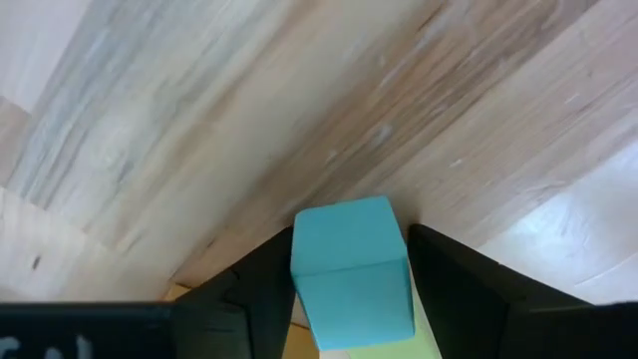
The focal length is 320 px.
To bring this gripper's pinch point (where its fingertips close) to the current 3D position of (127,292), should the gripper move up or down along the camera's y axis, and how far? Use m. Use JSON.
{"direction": "down", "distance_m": 0.021}

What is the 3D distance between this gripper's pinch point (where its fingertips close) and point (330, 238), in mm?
23

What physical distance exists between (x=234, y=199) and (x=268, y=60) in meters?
0.042

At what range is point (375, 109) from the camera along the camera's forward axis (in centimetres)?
8.7

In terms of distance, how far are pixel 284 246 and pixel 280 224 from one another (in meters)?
0.016

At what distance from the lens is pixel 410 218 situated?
103 mm

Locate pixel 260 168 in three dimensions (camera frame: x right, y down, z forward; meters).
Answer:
(-0.018, -0.004, 0.095)

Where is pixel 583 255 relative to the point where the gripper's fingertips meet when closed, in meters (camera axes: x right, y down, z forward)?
(0.080, 0.006, 0.001)

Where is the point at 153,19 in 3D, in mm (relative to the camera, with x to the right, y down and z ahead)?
(-41, -39, 77)

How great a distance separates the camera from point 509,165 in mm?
95

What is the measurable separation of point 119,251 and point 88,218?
1.4 centimetres

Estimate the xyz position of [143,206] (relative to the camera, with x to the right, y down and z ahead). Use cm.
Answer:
(-5.6, 0.7, 10.0)

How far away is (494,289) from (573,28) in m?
0.067

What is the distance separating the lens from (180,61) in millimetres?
81

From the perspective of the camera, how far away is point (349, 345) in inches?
3.52

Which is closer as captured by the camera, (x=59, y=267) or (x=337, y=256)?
(x=337, y=256)

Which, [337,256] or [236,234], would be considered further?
[236,234]

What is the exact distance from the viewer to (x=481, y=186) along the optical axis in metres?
0.098

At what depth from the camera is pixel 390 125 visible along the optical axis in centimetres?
8.9

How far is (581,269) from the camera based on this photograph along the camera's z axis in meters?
0.113

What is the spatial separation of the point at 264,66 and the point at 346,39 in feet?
0.071

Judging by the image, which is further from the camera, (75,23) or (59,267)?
(59,267)

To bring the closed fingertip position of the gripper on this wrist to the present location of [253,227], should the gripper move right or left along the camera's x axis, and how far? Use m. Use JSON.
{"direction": "left", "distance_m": 0.032}

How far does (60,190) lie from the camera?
0.320ft

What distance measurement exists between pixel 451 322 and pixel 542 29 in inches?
2.96
